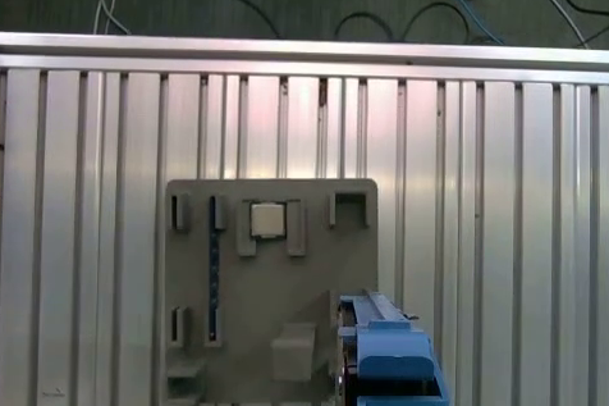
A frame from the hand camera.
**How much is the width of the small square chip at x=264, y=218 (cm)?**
Around 3.2cm across.

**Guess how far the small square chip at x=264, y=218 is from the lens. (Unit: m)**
Looks like 0.489m.

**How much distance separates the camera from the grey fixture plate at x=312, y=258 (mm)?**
The camera is 498mm from the grey fixture plate at x=312, y=258.

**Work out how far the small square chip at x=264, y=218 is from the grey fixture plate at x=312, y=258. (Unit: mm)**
Straight line: 61mm.

